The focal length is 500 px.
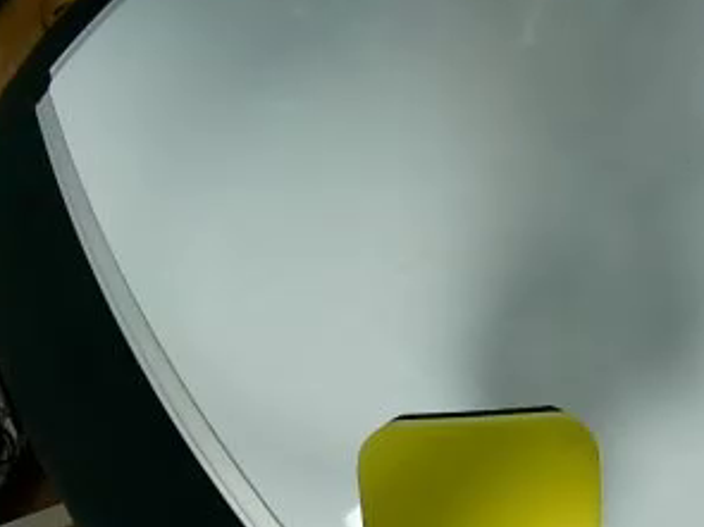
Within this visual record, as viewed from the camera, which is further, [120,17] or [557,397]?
[120,17]

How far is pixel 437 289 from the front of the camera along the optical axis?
208 millimetres

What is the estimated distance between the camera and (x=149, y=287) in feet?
0.841

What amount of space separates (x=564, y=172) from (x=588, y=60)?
2.41 inches

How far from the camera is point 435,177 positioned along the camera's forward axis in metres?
0.217

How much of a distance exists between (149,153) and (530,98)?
20.6 centimetres

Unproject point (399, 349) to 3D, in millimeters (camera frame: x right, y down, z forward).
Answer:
(20, 36, 209)

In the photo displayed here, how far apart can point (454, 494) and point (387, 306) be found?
0.131m

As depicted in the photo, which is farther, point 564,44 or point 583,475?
point 564,44

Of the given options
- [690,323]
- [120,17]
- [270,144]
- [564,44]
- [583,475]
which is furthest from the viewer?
[120,17]

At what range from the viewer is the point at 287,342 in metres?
0.226

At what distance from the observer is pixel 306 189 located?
9.25 inches

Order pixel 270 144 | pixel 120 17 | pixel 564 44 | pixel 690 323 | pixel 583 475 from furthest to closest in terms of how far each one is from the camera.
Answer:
pixel 120 17 > pixel 270 144 > pixel 564 44 > pixel 690 323 > pixel 583 475

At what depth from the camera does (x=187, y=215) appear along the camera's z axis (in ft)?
0.837

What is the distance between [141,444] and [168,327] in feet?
0.216

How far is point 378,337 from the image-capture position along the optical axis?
0.213 meters

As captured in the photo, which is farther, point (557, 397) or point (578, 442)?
point (557, 397)

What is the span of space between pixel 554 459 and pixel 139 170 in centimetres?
26.7

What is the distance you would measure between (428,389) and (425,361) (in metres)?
0.012

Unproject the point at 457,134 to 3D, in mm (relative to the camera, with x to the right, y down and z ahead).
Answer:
(44, -58, 217)

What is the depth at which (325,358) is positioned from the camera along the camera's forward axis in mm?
219

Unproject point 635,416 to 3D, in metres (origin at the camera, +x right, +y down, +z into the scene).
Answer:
(0.114, 0.061, 0.174)

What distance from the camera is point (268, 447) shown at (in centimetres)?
22.1
